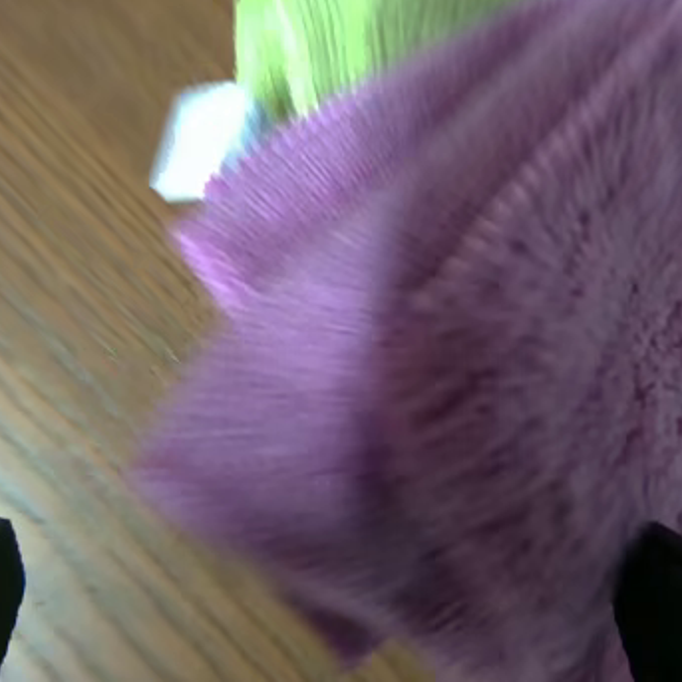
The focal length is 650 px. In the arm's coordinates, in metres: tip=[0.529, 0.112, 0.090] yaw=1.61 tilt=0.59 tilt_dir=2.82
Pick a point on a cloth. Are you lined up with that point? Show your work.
Cloth: at (424, 2)
Where the gripper would land: (232, 469)
Error right in the picture ≈ 0.027 m
Error up in the picture ≈ 0.101 m
Picture right, in the arm's axes = (cos(yaw), sin(yaw)) = (cos(1.61), sin(1.61)) = (-0.039, 0.999)
Picture up, in the arm's axes = (-sin(yaw), cos(yaw)) = (-0.999, -0.039)
Move = error right × picture right + error up × picture up = 0.027 × (-0.039, 0.999) + 0.101 × (-0.999, -0.039) = (-0.102, 0.023) m
New position = tip + move = (0.529, 0.112) + (-0.102, 0.023) = (0.427, 0.135) m
Distance to move = √((-0.102)² + 0.023²) = 0.105 m
Lined up (within 0.02 m)? 0.105 ≥ 0.02, so no
